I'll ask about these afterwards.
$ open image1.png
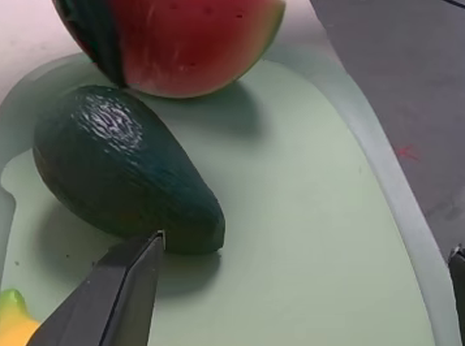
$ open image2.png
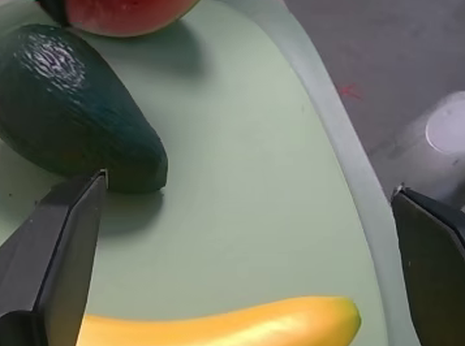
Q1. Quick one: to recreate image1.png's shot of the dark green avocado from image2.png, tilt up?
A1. yes

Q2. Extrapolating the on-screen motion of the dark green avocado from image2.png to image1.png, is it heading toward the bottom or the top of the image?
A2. the bottom

